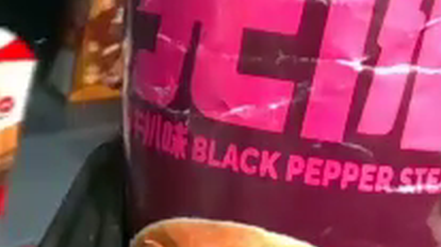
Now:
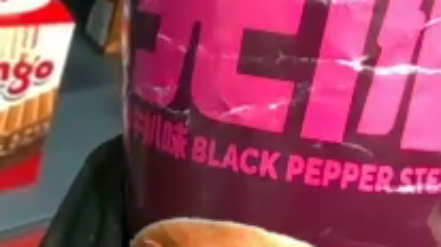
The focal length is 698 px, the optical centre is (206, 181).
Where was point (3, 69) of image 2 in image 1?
out of view
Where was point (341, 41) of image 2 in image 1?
moved
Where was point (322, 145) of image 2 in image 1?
moved
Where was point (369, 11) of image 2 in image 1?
moved
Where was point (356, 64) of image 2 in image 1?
moved
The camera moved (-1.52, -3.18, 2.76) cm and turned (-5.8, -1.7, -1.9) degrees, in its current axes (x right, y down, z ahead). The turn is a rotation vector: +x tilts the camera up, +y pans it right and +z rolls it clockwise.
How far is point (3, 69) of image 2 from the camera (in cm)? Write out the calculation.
In image 1: out of view, so can't triangulate
Depth ~ 40.2 cm
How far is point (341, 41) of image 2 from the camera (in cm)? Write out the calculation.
In image 1: it moved, so can't triangulate
Depth ~ 7.8 cm
